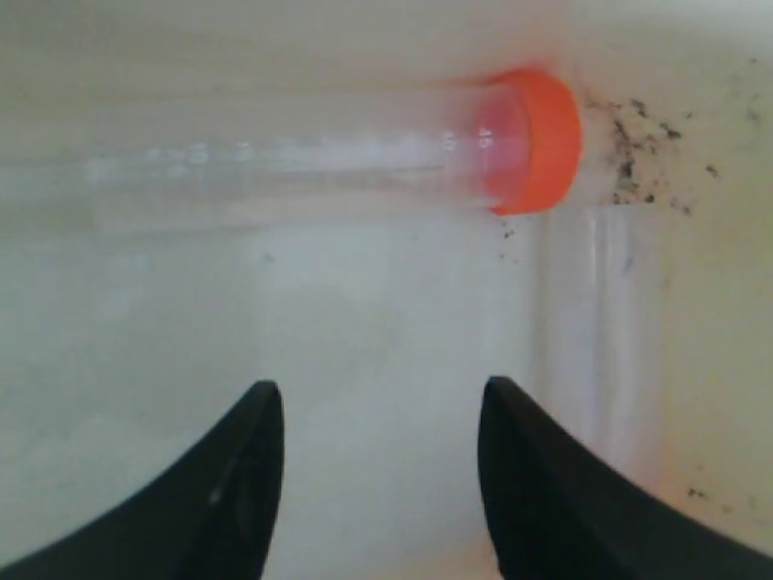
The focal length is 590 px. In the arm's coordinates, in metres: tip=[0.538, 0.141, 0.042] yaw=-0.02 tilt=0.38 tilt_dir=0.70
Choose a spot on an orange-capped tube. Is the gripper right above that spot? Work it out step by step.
Orange-capped tube: pixel (364, 158)
Where the gripper would land: (341, 373)
Offset right in the image ≈ 0.004 m
Offset up in the image ≈ 0.055 m
Image right, in the arm's axes = (cos(yaw), sin(yaw)) = (cos(-0.02), sin(-0.02)) = (1.000, -0.020)
Image up, in the arm's axes = (-sin(yaw), cos(yaw)) = (0.020, 1.000)
Move = offset right × image right + offset up × image up = 0.004 × (1.000, -0.020) + 0.055 × (0.020, 1.000) = (0.005, 0.055) m
Goal = tip + move = (0.538, 0.141) + (0.005, 0.055) = (0.543, 0.196) m
Distance to move = √(0.005² + 0.055²) = 0.055 m
Lined up (within 0.02 m)? 0.055 ≥ 0.02, so no
